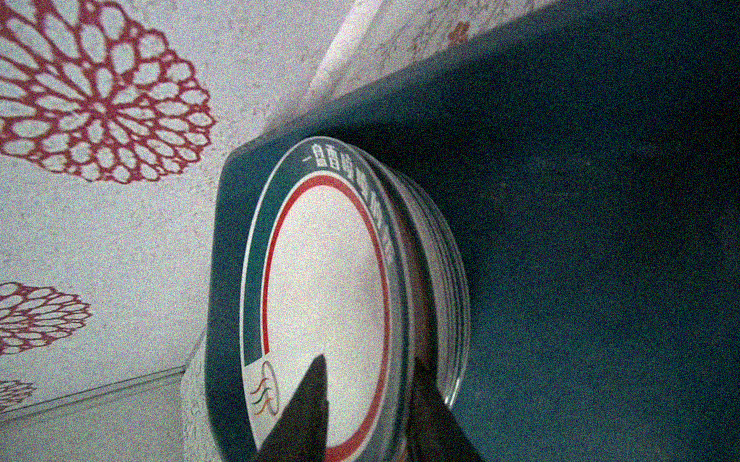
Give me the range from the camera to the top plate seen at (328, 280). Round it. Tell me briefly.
Maybe 15 cm.
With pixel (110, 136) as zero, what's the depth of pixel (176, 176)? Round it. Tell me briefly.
About 6 cm.
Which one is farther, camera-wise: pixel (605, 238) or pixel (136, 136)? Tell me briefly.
Pixel (136, 136) is farther.
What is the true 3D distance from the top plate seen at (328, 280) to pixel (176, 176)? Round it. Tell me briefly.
Roughly 26 cm.
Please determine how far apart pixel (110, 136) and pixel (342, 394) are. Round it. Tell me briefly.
~30 cm
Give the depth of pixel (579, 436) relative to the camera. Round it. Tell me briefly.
I'd say 11 cm.
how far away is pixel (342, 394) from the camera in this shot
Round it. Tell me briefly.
Pixel (342, 394) sits about 13 cm away.
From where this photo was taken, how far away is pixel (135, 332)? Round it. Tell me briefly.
Roughly 50 cm from the viewpoint.
